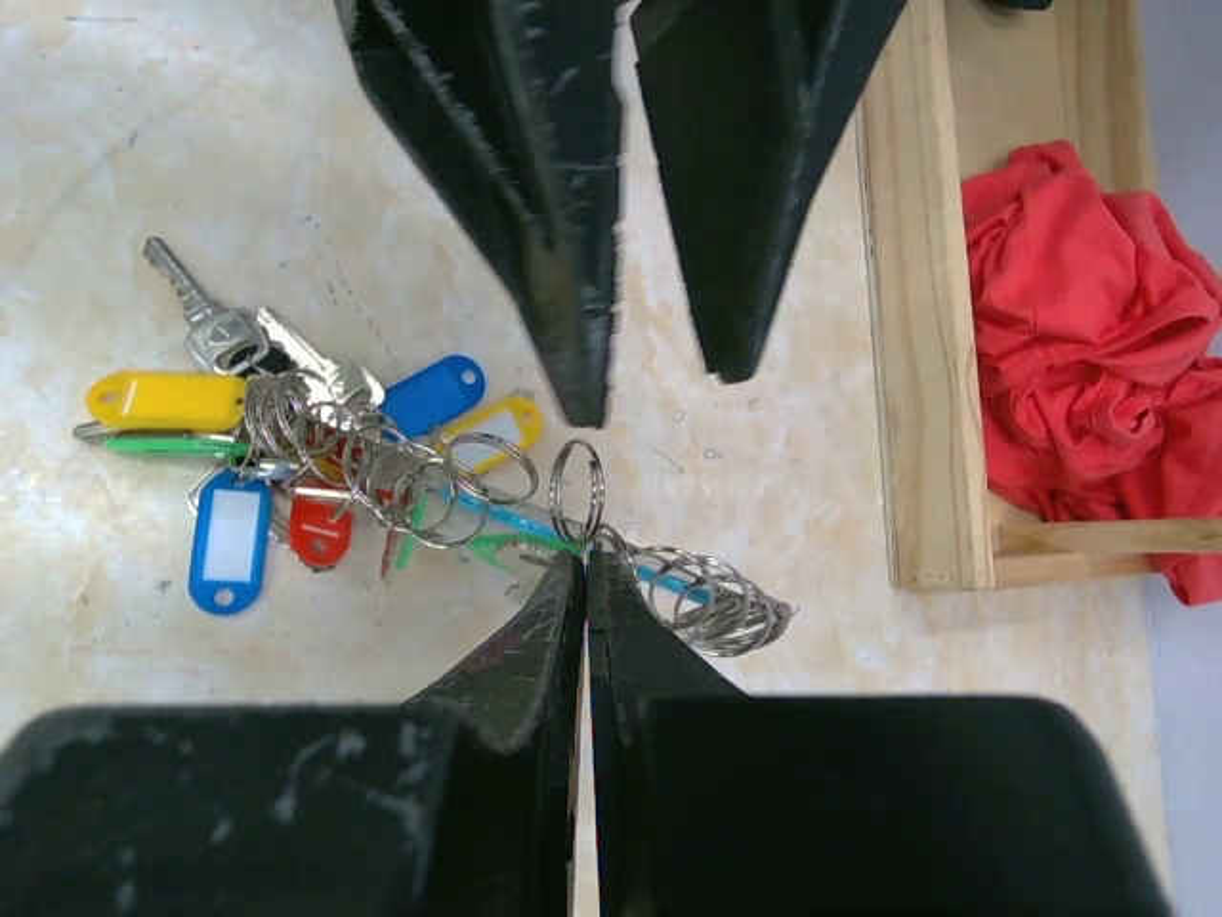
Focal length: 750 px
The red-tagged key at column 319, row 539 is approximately 2 centimetres in width.
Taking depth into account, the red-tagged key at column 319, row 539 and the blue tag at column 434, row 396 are 7 centimetres apart.
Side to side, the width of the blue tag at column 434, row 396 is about 2 centimetres.
